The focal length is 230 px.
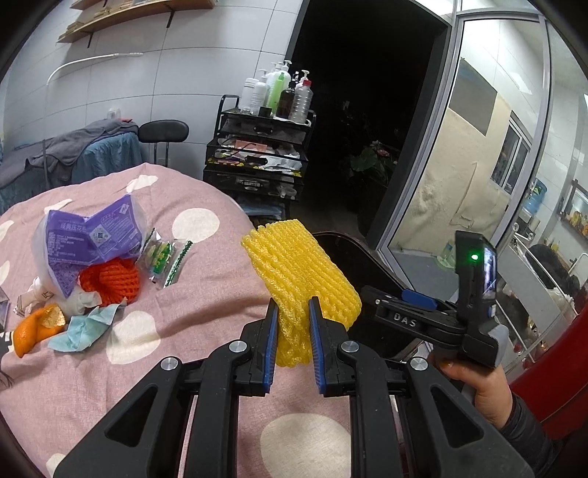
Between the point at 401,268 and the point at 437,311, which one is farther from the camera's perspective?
the point at 401,268

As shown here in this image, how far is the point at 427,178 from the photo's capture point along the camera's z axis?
1.394m

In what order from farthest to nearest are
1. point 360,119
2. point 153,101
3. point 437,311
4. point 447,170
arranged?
point 360,119 → point 447,170 → point 153,101 → point 437,311

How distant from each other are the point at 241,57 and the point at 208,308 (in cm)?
130.4

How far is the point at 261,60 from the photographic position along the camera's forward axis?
905 mm

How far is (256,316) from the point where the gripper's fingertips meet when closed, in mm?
75

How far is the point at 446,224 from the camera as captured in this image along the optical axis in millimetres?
1669

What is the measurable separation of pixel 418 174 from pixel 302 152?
1.043 metres

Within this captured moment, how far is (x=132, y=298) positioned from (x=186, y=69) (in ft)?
4.283

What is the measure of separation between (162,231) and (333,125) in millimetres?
3174

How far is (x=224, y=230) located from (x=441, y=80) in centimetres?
168.1

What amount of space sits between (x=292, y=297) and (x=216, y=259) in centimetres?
15.5

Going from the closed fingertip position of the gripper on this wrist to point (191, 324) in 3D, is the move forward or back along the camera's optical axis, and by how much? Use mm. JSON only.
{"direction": "forward", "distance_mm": 46}

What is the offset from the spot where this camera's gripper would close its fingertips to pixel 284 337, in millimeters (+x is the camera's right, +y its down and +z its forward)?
(-5, 11, -21)

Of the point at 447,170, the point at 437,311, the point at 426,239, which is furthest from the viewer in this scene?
the point at 426,239

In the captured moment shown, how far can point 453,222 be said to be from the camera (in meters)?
1.674

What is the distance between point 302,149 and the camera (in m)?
0.787

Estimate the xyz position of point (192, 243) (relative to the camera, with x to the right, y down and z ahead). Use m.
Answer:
(-0.128, -0.005, 0.264)

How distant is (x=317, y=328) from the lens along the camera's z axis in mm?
91

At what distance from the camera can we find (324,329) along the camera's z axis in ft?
0.296

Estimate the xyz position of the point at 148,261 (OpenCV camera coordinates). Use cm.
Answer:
(-18.4, 1.9, 24.0)

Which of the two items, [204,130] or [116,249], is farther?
[204,130]

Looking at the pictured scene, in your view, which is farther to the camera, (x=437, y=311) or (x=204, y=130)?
(x=204, y=130)

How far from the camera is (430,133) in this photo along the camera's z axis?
1197 millimetres

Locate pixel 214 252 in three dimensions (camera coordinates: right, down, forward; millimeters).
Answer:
(-96, 6, 257)

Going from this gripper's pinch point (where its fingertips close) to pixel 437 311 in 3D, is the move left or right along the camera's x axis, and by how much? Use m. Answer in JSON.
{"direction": "right", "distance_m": 0.125}

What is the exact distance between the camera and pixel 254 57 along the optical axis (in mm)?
889
